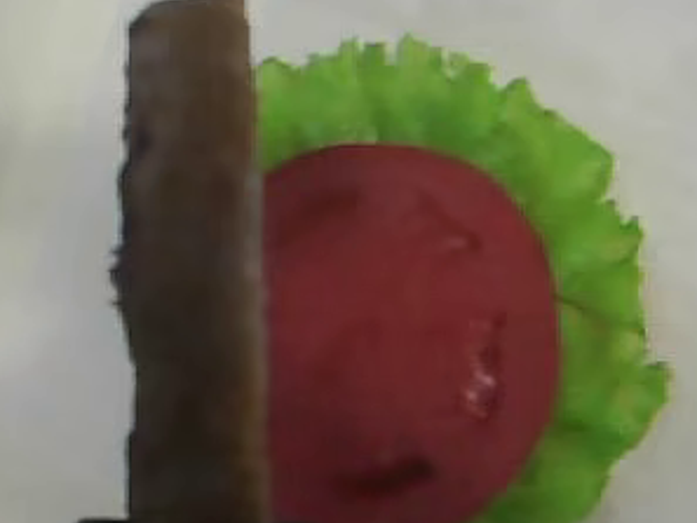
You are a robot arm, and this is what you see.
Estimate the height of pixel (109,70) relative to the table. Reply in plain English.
It's 0 millimetres up.
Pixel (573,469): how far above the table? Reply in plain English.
It's 23 millimetres up.
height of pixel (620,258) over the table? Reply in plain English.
It's 18 millimetres up.
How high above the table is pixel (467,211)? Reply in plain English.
It's 26 millimetres up.
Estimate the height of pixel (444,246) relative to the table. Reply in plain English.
Its height is 29 millimetres.
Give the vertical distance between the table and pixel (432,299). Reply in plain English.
Its height is 30 millimetres.
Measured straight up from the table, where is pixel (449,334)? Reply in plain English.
Its height is 30 millimetres.
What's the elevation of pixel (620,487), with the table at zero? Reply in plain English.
Its height is 0 millimetres.
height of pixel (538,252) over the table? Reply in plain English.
Its height is 23 millimetres.
